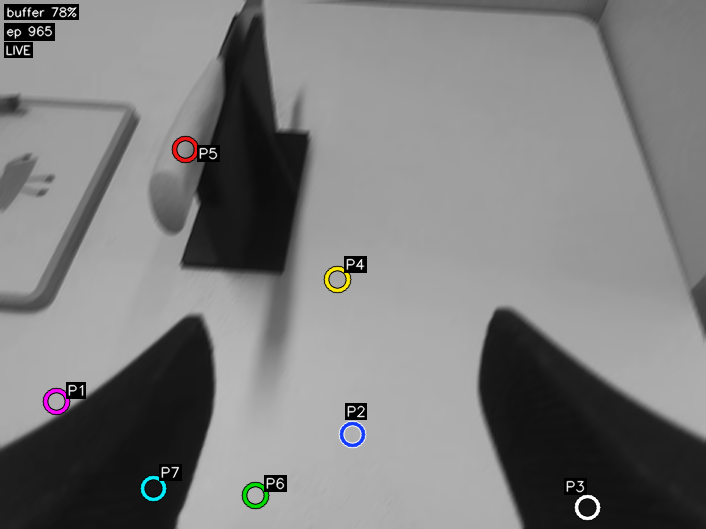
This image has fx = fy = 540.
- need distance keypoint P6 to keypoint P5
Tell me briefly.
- From keypoint P6 to keypoint P5 it is 20.3 cm.
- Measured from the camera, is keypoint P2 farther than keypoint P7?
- yes
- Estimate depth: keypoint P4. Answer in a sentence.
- From where the picture was taken, keypoint P4 is about 41.2 cm away.
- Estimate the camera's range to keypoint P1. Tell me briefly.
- Keypoint P1 sits 35.2 cm from the camera.
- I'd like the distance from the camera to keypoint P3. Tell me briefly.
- The scene depth at keypoint P3 is 7.8 cm.
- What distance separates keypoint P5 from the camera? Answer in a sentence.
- Looking through the camera, keypoint P5 is about 28.2 cm away.
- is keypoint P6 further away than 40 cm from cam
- no
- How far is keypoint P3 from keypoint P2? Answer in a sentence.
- The distance of keypoint P3 from keypoint P2 is about 27.9 cm.
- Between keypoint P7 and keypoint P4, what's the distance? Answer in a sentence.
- The Euclidean distance from keypoint P7 to keypoint P4 measures 32.6 cm.
